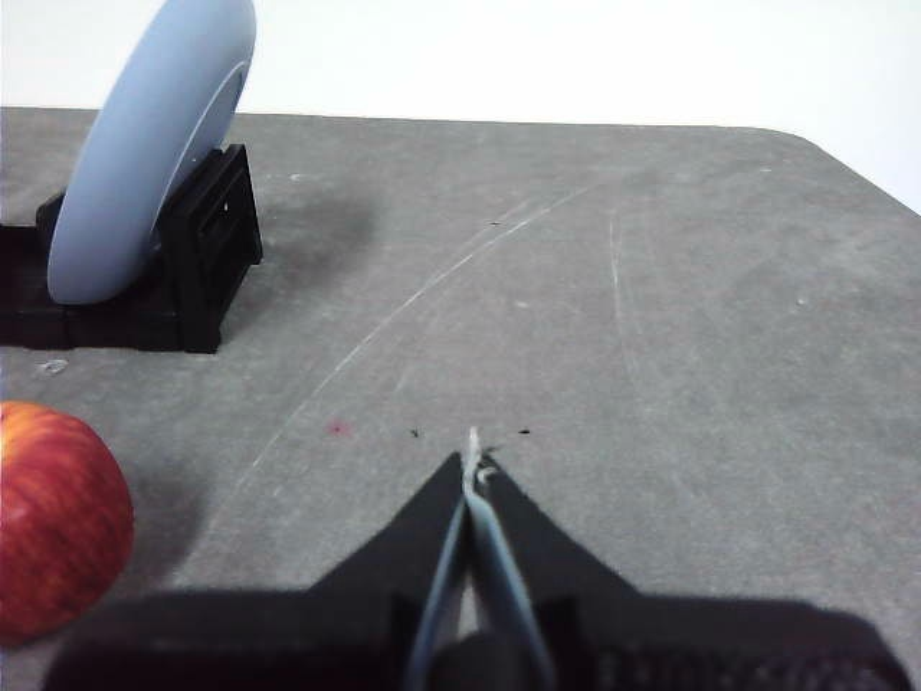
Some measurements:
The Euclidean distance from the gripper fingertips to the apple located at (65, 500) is 0.137 metres.
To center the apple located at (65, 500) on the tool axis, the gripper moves 0.121 metres to the left and 0.042 metres down.
